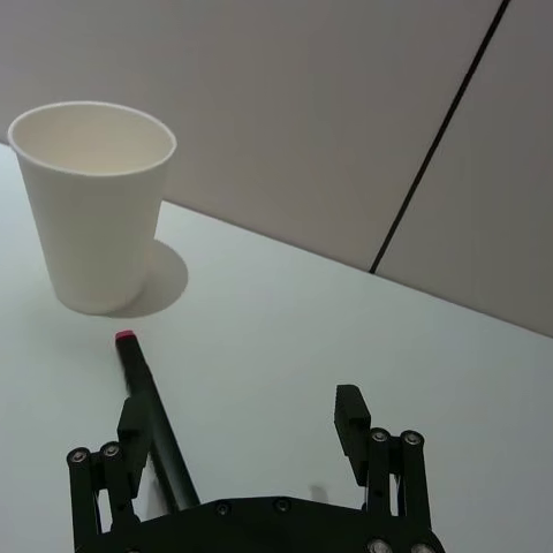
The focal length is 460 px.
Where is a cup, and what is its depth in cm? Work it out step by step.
Location: (93, 158)
Edges: (80, 101), (138, 292)
Size in the image = √((138 − 80)² + (292 − 101)²) = 200 px
Physical size ≈ 12.6 cm
Distance from the camera = focal length × physical size / size in the image = 460 × 12.6 / 200 = 29.0 cm
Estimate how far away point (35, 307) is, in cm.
30.2
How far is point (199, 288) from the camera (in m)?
0.339
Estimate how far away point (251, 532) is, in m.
0.105
